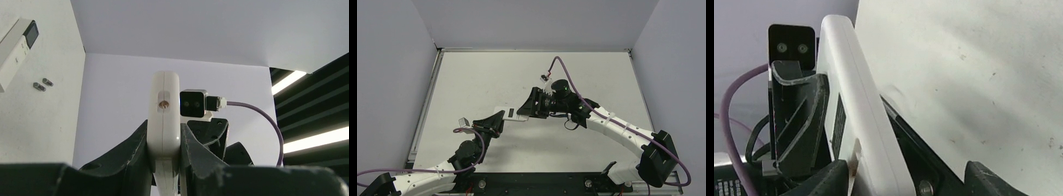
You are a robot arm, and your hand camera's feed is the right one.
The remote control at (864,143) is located 2.1 centimetres from the end effector's fingertips.
